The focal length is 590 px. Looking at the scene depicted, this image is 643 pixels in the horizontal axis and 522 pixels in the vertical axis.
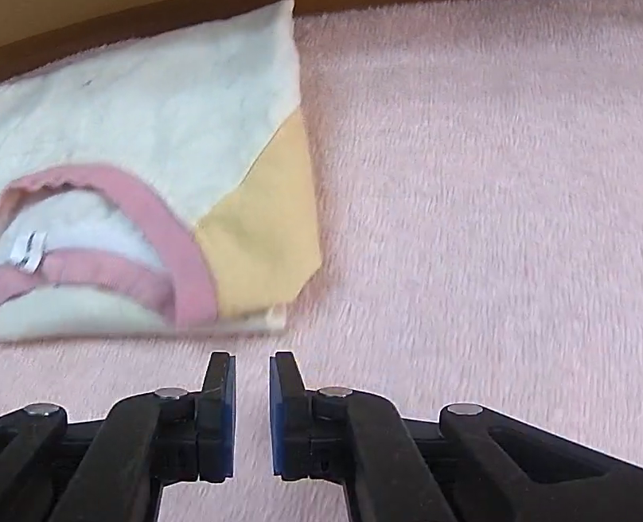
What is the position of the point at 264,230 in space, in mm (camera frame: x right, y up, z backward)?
(-19, 10, -202)

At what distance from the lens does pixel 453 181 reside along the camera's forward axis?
0.677ft

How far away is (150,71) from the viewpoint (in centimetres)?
25.3

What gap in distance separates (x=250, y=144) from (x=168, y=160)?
3.6cm

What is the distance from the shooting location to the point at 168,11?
26.7 cm

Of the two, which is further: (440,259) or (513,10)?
(513,10)

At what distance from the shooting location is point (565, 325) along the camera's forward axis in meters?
0.17

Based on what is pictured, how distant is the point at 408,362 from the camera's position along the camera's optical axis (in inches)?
7.14

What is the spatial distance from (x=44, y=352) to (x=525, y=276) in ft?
0.60

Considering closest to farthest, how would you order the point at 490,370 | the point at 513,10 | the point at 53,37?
the point at 490,370 → the point at 513,10 → the point at 53,37

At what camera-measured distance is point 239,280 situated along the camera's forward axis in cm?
19.7

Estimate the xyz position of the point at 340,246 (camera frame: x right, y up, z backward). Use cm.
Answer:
(0.7, 0.5, -20.7)

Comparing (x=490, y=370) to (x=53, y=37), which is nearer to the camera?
(x=490, y=370)

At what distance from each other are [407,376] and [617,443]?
6.9cm

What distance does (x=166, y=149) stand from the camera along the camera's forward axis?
232 millimetres

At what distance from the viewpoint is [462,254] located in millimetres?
193

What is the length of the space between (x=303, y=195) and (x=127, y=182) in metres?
0.07

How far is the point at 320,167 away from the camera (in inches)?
8.82

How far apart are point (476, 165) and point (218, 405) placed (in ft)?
0.47

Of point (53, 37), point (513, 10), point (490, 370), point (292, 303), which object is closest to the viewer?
point (490, 370)

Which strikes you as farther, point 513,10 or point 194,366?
point 513,10

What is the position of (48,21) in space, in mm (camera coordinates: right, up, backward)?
(-141, 126, -271)

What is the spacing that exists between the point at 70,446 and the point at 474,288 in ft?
0.45
